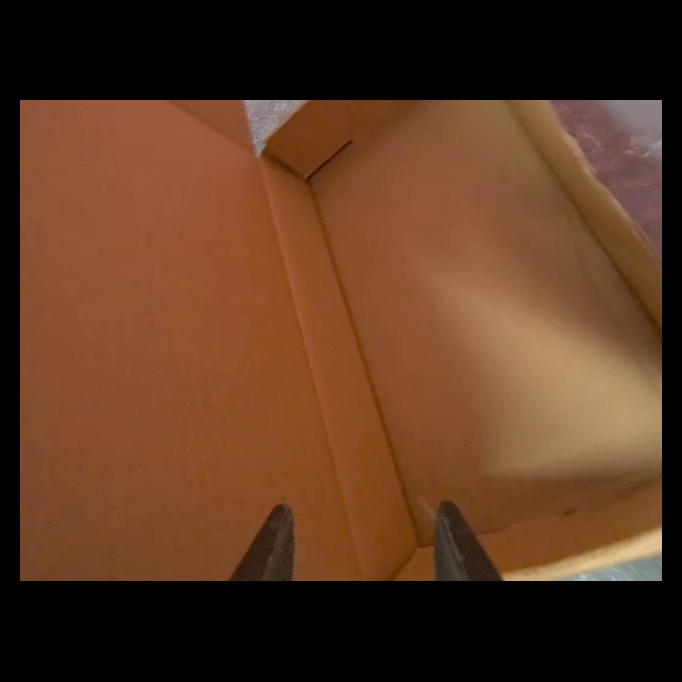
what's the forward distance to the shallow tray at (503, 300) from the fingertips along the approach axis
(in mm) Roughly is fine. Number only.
143
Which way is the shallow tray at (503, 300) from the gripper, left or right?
right
